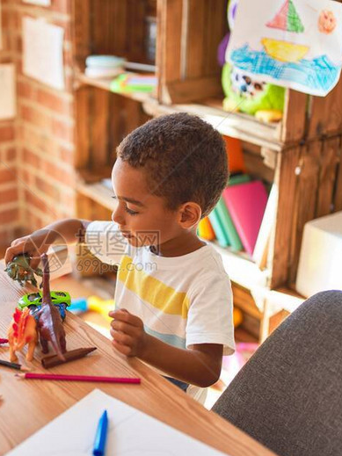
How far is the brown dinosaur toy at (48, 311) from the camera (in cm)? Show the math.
Edge pixels: (43, 253), (64, 360)
True size parallel to the image plane ≈ 16.3 cm
Size in pixels = √((64 − 43)² + (360 − 253)²) = 109 px
Focal length ≈ 660 px
Depth = focal length × true size / size in pixels = 660 × 16.3 / 109 = 98.7 cm
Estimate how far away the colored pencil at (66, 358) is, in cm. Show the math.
Edge pixels: (41, 364), (96, 347)
True size parallel to the image plane ≈ 8.4 cm
Size in pixels = √((96 − 41)² + (364 − 347)²) = 58 px
Depth = focal length × true size / size in pixels = 660 × 8.4 / 58 = 95.6 cm
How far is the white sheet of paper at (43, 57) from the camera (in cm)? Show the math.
Edge pixels: (43, 18), (43, 83)
True size parallel to the image plane ≈ 23.4 cm
Size in pixels = 83 − 18 = 65 px
Depth = focal length × true size / size in pixels = 660 × 23.4 / 65 = 237.6 cm
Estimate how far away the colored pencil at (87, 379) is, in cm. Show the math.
Edge pixels: (20, 375), (141, 381)
True size parallel to the image plane ≈ 16.9 cm
Size in pixels = √((141 − 20)² + (381 − 375)²) = 121 px
Depth = focal length × true size / size in pixels = 660 × 16.9 / 121 = 92.2 cm
